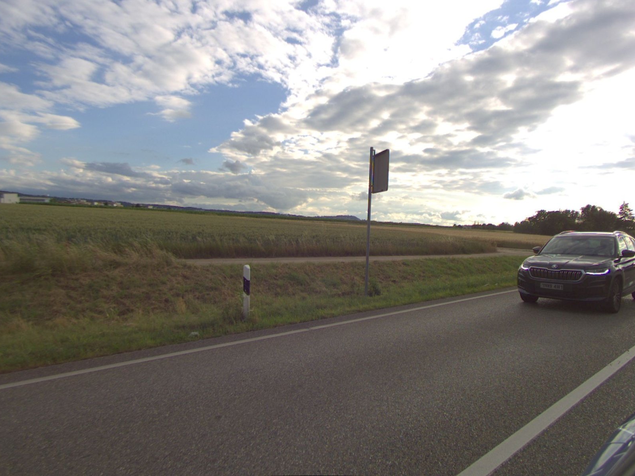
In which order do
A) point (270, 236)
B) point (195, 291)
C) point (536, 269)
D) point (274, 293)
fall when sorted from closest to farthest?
point (536, 269)
point (195, 291)
point (274, 293)
point (270, 236)

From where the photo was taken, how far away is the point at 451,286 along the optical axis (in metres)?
11.6

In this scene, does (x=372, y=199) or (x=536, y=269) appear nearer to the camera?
(x=536, y=269)

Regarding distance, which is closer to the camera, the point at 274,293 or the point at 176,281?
the point at 176,281

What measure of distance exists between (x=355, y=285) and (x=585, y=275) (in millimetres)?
5153

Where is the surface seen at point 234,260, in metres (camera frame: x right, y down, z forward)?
(-2.94, 0.76, 13.92)

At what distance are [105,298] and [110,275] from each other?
35.6 inches

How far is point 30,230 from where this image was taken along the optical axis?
13.5 meters

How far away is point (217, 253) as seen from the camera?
14.9m

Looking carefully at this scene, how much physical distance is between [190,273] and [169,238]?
5629 mm

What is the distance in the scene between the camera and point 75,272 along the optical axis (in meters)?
8.56

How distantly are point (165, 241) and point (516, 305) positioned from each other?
11190mm

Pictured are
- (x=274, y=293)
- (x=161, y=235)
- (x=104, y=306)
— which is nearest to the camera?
(x=104, y=306)

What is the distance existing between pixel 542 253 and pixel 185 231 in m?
13.5

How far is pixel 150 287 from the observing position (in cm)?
902

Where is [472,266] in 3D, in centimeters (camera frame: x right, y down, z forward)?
(701, 125, 1794)

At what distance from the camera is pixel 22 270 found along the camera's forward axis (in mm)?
8080

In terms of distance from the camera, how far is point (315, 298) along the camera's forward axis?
1005 centimetres

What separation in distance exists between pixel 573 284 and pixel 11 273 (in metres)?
11.4

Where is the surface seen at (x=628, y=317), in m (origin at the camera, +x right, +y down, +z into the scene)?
(5.85, 1.44, 7.49)

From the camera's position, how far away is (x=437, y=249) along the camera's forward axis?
78.7 ft

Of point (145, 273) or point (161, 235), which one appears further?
point (161, 235)

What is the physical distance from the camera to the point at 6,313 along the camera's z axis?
698 cm
